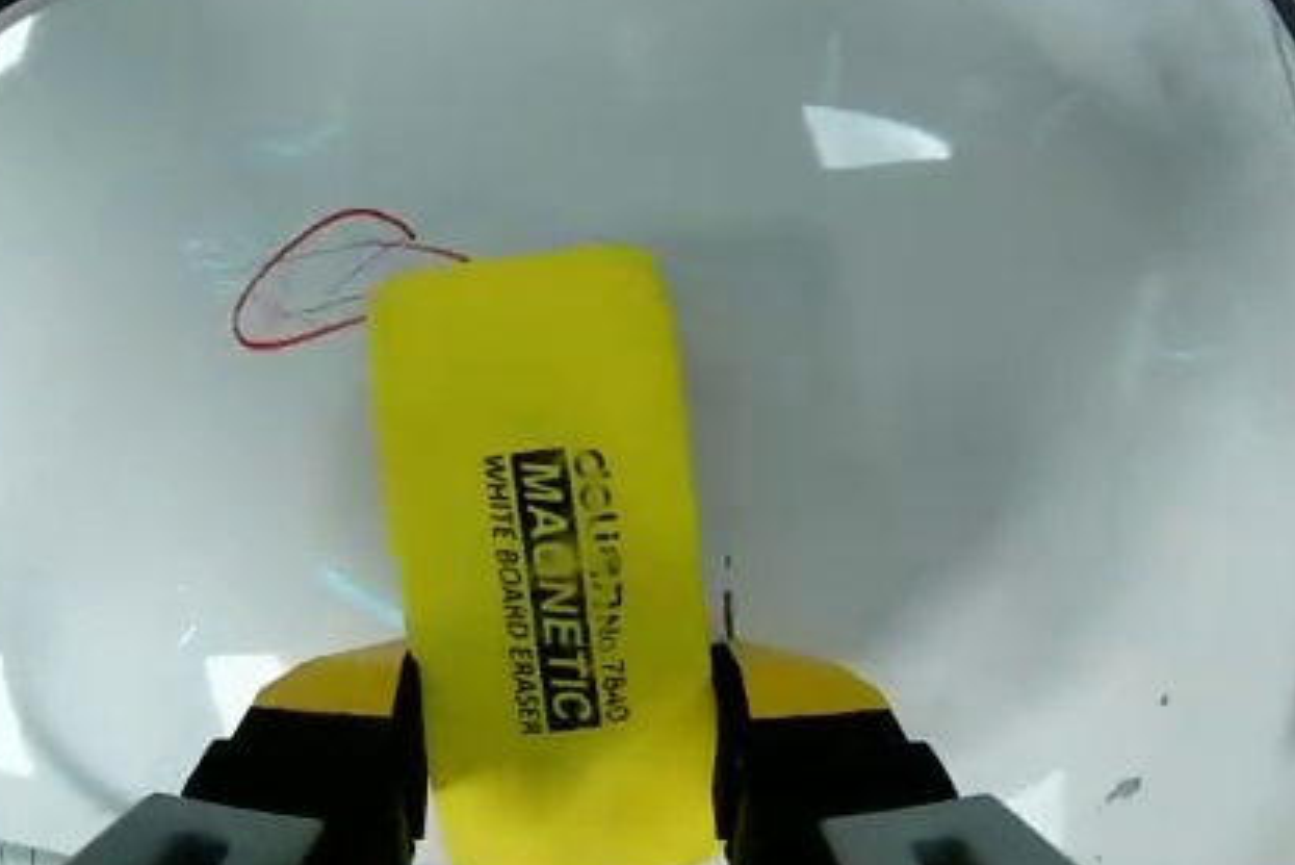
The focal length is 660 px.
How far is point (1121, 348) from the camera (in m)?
0.13
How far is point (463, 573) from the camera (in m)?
0.10
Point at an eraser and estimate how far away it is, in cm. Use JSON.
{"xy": [538, 548], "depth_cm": 9.5}
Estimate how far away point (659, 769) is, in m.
0.09
